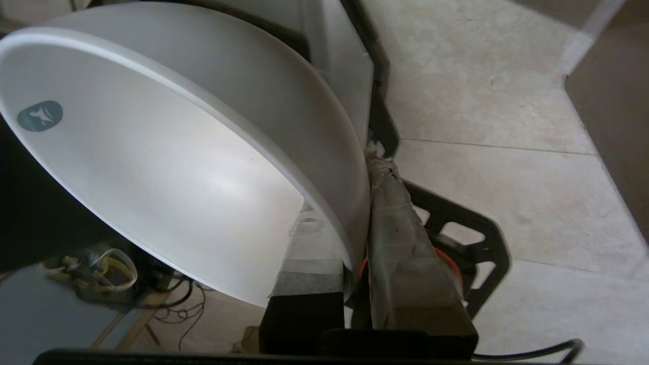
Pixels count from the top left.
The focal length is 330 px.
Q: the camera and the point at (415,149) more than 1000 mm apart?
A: no
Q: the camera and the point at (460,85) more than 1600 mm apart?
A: no
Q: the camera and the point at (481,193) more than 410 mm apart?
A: yes
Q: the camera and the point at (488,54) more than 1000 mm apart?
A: no
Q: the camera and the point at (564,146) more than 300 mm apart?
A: yes
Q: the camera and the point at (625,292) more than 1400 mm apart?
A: no
